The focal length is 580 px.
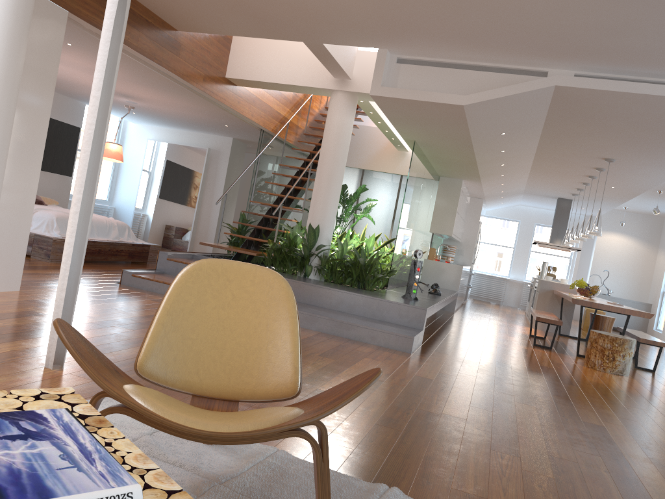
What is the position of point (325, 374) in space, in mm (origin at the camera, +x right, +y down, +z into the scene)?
(-45, 819, 3773)

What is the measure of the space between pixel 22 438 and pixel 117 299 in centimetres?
458

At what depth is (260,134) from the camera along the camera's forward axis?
28.4ft

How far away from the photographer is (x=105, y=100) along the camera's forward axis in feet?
9.52

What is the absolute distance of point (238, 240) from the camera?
7849 millimetres

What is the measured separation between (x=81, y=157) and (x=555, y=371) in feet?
15.4

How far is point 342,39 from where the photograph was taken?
534 cm

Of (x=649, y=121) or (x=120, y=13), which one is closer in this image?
(x=120, y=13)

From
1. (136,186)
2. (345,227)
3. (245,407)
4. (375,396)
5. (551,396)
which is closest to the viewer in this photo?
(245,407)

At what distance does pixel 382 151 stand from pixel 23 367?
8.80 meters

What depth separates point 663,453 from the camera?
3386 millimetres

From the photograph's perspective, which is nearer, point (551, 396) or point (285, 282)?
point (285, 282)

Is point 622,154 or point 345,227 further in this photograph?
point 345,227

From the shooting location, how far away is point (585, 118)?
5.77 metres

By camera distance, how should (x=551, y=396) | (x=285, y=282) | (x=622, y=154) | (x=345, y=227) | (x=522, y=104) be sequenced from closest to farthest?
1. (x=285, y=282)
2. (x=551, y=396)
3. (x=522, y=104)
4. (x=622, y=154)
5. (x=345, y=227)

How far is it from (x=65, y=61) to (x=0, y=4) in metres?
4.36

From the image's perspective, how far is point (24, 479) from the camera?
643mm

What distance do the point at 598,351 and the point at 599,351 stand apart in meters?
0.02

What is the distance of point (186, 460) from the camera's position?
2.04 meters

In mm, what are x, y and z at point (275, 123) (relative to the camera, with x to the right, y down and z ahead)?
(-869, -1909, 8704)

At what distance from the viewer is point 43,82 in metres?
4.49

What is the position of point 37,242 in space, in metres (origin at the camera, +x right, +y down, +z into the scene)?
(-3.43, -0.08, 6.70)

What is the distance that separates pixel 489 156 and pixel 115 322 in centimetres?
534
